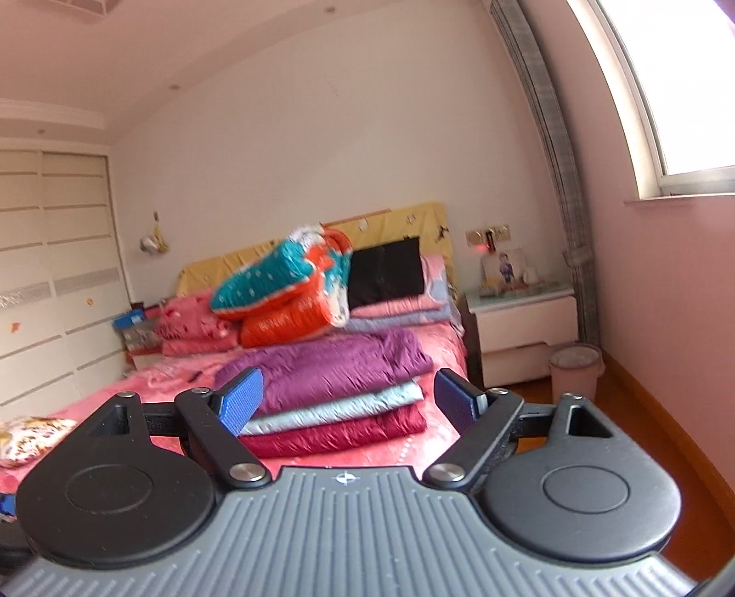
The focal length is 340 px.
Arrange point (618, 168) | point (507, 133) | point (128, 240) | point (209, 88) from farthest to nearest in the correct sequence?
point (128, 240), point (209, 88), point (507, 133), point (618, 168)

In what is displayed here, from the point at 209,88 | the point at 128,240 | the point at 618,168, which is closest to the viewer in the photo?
the point at 618,168

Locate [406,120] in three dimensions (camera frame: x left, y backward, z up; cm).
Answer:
(-27.0, -178.4, 103.8)

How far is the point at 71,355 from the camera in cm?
189.4

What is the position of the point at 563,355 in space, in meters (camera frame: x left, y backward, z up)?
(-0.892, -1.292, -0.249)

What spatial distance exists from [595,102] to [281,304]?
5.574 ft

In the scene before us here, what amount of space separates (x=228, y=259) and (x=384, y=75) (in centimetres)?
158.9

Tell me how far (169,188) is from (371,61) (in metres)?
1.769

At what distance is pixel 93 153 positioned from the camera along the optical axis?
211.1 centimetres

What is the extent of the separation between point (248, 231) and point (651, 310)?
2.314 m

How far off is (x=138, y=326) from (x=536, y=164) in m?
3.096

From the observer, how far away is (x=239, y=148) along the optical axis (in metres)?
2.077

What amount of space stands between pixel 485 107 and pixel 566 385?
152.9cm

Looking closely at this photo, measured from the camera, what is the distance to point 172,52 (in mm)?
1544

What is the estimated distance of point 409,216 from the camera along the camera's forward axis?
183.8 cm

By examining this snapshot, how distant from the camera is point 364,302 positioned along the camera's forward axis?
5.187 ft

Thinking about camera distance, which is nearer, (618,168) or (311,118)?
(618,168)

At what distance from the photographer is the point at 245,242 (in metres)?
2.198

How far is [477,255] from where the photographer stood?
1838 millimetres

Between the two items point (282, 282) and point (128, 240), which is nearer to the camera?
point (282, 282)

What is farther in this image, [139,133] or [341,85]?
[139,133]

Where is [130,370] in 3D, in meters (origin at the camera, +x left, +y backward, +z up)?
(1.965, -2.402, -0.617)

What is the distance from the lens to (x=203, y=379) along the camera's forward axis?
4.792ft
